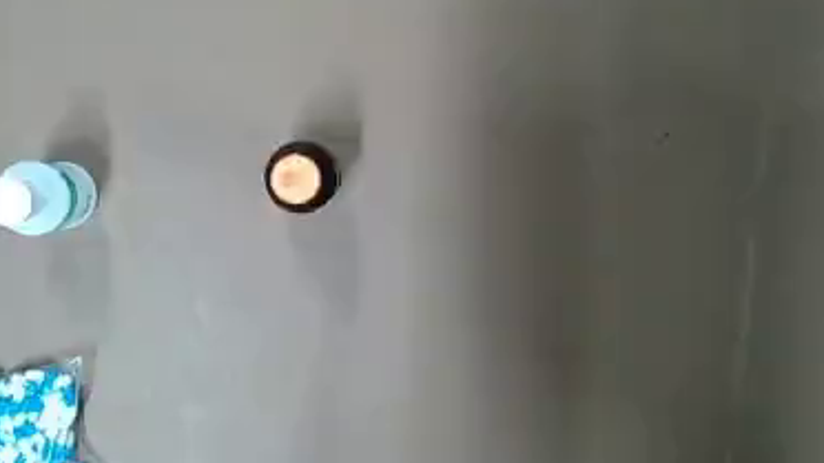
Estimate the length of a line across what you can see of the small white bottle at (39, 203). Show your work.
Physical size ≈ 4.5 cm
Opposite edges: (39, 162), (39, 233)
Size in pixels = 233 - 162 = 71 px
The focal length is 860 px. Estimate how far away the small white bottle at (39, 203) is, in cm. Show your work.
Depth = focal length × physical size / size in pixels = 860 × 4.5 / 71 = 54.5 cm
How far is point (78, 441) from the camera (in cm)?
61.2
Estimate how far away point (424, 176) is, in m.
0.604
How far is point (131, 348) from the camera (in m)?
0.609
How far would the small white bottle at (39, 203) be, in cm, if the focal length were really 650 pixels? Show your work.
Depth = focal length × physical size / size in pixels = 650 × 4.5 / 71 = 41.2 cm
